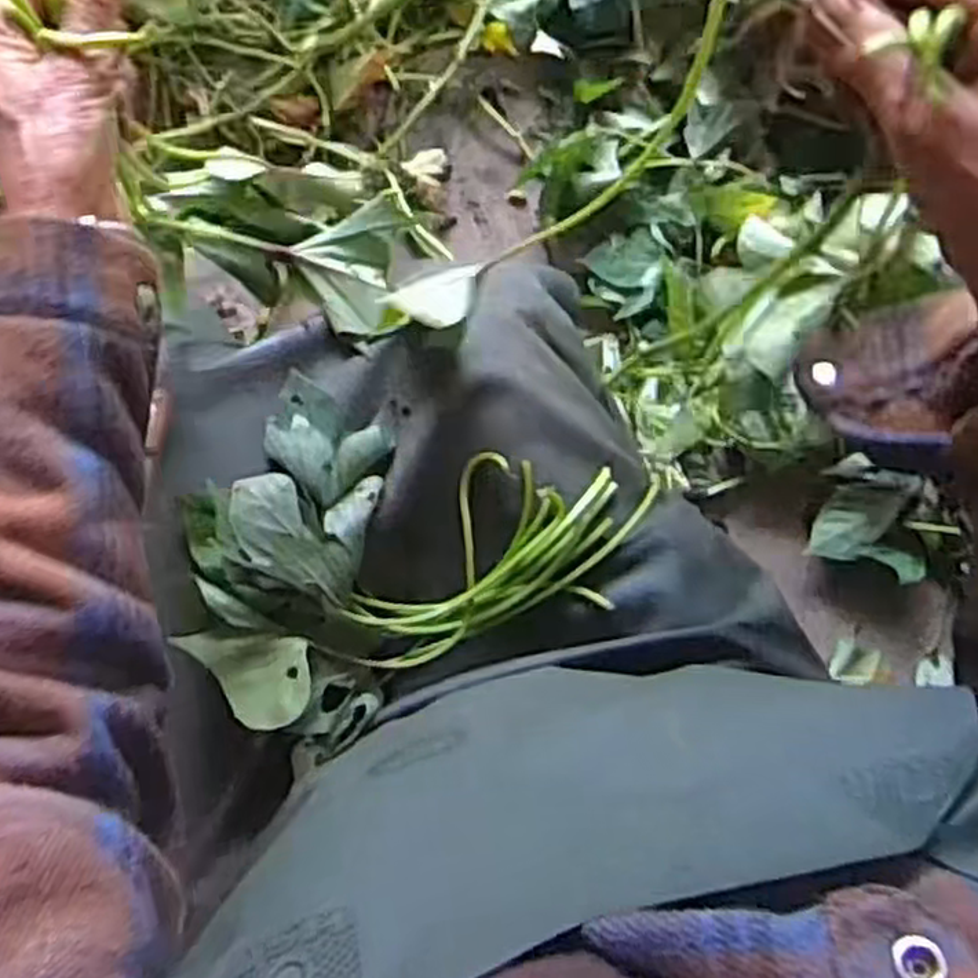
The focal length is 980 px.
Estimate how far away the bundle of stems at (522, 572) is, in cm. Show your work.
Endpoints: (352, 596), (658, 499)
True size ≈ 17.5 cm
Size in pixels = √((658 - 352)² + (596 - 499)²) = 321 px
Depth = focal length × true size / size in pixels = 980 × 17.5 / 321 = 53.4 cm
